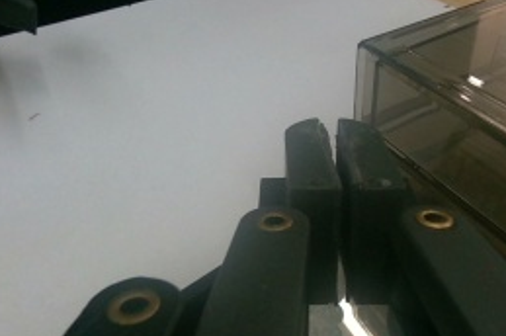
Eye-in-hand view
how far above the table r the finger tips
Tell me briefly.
The drop is 3.5 inches.
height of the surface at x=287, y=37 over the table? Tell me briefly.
Its height is 0.0 inches.
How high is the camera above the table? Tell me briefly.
The camera is at 6.8 inches.
